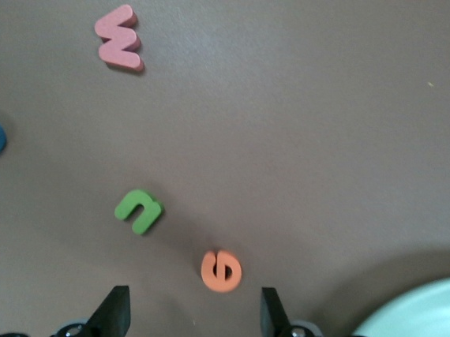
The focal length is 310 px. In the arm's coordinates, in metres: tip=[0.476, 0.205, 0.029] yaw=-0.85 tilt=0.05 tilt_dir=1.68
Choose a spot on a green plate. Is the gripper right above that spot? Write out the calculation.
Green plate: at (421, 327)
Going straight down, the gripper lands at: (202, 278)
Offset right in the picture ≈ 0.140 m
Offset up in the picture ≈ -0.033 m
Picture right, in the arm's axes = (cos(yaw), sin(yaw)) = (cos(-0.85), sin(-0.85)) = (0.660, -0.751)
Picture up, in the arm's axes = (-sin(yaw), cos(yaw)) = (0.751, 0.660)
Move = offset right · picture right + offset up · picture up = 0.140 · (0.660, -0.751) + (-0.033) · (0.751, 0.660) = (0.068, -0.127) m
New position = tip + move = (0.476, 0.205) + (0.068, -0.127) = (0.544, 0.078) m
Distance to move = √(0.068² + (-0.127)²) = 0.144 m
Lined up (within 0.02 m)? 0.144 ≥ 0.02, so no
